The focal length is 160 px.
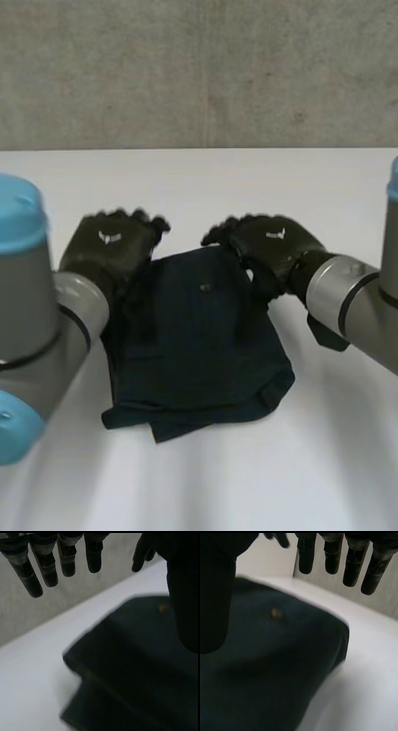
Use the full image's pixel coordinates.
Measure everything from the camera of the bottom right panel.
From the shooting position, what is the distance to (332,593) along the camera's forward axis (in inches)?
29.96

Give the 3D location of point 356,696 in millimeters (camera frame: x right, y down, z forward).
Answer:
(92, 104, 260)

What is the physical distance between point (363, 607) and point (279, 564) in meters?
0.47

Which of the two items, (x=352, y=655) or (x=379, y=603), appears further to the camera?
(x=379, y=603)

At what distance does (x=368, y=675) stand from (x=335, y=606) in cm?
37.0

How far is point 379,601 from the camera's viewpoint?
616mm

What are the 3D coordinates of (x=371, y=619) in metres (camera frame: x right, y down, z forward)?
(0.254, -0.046, 0.564)

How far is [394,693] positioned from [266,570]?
73.3 centimetres

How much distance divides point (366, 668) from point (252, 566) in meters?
0.66

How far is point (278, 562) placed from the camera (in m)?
0.82

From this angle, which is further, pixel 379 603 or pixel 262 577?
pixel 262 577

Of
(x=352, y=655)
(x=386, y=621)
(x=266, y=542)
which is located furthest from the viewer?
(x=266, y=542)

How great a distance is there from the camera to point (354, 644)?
394 millimetres

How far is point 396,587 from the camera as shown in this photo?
56.5cm

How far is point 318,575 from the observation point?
31.65 inches

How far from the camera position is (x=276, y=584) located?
719 millimetres

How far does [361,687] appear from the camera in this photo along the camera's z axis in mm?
277
